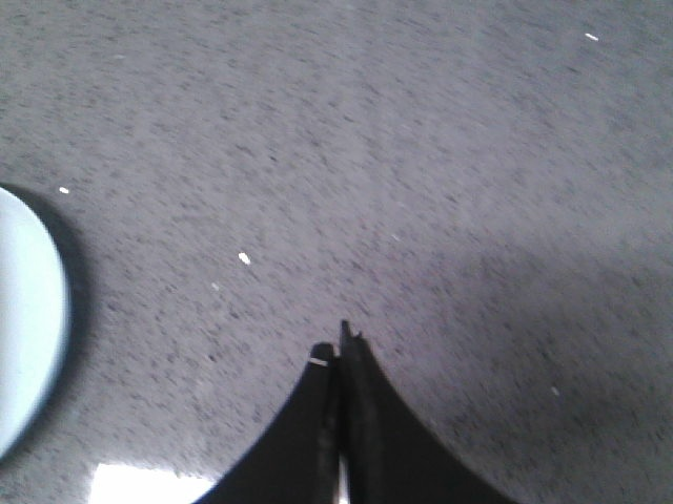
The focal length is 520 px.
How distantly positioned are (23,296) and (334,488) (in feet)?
0.895

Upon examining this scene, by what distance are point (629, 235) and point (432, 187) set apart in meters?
0.103

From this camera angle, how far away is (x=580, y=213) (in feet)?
0.906

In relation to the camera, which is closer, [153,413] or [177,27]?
[153,413]

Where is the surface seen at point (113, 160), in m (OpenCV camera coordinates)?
(-0.133, -0.048, 0.315)

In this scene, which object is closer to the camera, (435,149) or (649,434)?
(649,434)

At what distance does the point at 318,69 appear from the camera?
0.322 m

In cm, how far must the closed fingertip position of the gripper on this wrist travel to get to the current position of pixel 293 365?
15.4

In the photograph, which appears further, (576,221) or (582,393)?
(576,221)

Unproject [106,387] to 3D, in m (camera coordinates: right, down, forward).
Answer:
(-0.118, 0.077, 0.271)

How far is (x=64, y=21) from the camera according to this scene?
1.160ft

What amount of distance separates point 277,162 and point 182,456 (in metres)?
0.164

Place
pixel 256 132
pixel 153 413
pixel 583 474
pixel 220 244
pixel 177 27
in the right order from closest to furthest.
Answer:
pixel 583 474 < pixel 153 413 < pixel 220 244 < pixel 256 132 < pixel 177 27

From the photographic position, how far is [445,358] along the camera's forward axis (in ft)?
0.850

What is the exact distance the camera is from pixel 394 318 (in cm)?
26.8

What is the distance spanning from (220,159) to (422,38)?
0.145 metres

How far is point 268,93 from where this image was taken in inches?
12.59

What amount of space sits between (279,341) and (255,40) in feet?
0.634

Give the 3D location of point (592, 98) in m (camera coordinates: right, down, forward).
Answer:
(0.147, -0.081, 0.297)

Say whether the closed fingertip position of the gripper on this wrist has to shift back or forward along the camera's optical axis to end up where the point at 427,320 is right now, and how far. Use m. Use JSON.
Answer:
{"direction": "forward", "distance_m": 0.149}

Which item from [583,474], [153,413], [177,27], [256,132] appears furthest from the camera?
[177,27]

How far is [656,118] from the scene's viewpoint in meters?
0.289

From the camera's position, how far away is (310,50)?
327 millimetres

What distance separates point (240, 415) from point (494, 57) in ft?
0.817

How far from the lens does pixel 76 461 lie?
0.260 meters

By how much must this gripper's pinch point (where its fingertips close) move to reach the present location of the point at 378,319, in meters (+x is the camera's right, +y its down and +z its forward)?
(0.020, 0.010, 0.152)

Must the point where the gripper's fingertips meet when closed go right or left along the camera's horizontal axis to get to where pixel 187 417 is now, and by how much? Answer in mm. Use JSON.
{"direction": "left", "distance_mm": 76}
